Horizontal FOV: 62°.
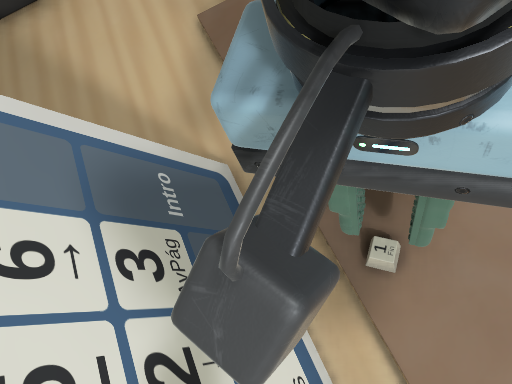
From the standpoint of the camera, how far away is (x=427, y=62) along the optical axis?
0.08 m

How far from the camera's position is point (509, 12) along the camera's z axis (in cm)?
9.0

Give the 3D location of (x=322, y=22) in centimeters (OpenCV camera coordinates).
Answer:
(1.4, -3.7, 9.3)

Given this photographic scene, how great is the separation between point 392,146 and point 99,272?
4.99 inches

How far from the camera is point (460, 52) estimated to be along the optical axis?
0.270 ft

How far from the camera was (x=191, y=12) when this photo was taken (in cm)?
42.2

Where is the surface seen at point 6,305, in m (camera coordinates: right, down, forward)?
(-0.084, 0.038, 0.143)

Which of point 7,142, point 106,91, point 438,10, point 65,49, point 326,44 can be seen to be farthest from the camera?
point 65,49

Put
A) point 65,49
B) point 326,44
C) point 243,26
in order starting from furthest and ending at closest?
point 65,49 > point 243,26 > point 326,44

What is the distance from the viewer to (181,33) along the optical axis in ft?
1.35

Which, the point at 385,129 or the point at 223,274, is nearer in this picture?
the point at 223,274

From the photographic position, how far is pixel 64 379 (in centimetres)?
14.0

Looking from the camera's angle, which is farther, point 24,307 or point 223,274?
point 24,307

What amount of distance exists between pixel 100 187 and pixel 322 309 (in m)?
0.15

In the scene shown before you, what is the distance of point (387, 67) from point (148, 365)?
0.14 metres

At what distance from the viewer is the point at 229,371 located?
0.08m

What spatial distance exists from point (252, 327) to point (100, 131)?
0.19 metres

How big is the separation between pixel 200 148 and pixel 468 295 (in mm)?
215

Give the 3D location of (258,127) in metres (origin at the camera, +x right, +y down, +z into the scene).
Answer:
(0.001, -0.021, 0.138)

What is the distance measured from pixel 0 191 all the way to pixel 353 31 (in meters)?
0.15

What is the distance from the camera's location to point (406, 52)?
3.61 inches

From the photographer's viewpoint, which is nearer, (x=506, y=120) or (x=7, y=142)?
(x=506, y=120)

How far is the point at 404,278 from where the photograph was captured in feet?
0.83
